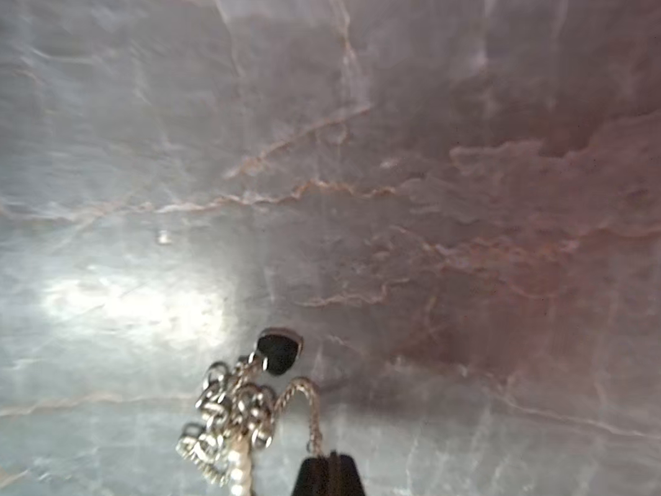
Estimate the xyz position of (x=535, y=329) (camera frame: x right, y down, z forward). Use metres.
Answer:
(0.052, 0.019, 0.107)

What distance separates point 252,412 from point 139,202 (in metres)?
0.058

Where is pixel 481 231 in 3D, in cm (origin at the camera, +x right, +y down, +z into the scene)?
(3.6, -0.4, 10.0)

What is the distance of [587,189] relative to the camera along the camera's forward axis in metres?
0.097

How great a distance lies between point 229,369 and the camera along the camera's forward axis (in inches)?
4.33

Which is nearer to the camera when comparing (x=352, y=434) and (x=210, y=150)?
(x=210, y=150)

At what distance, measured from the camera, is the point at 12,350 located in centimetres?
10.8

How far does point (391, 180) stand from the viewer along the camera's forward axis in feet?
0.317

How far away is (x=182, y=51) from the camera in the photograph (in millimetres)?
88

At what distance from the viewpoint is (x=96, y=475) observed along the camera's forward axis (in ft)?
0.390

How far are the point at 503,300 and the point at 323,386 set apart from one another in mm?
50

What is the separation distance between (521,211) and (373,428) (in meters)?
0.065

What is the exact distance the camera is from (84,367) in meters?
0.109

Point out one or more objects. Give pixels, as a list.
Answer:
- jewelry chain (234, 432)

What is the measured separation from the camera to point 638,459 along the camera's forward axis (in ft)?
0.388

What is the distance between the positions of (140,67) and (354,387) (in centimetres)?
8.8

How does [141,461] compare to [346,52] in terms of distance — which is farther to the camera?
[141,461]
